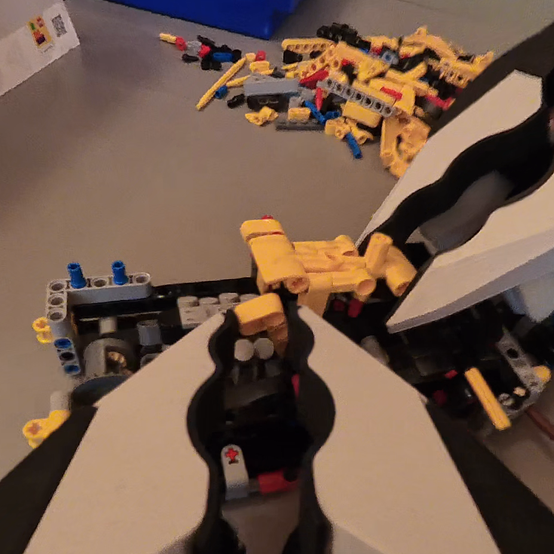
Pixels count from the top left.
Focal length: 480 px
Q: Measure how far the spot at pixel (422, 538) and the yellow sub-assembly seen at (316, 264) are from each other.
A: 0.11m
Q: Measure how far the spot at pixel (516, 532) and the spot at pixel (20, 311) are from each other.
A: 0.21m
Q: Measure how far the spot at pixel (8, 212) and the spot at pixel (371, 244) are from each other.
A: 0.20m
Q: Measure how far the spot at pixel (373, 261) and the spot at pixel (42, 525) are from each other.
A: 0.13m
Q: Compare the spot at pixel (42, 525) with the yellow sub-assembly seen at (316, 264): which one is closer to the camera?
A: The spot at pixel (42, 525)
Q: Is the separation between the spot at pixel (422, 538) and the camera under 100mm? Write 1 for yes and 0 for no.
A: 1
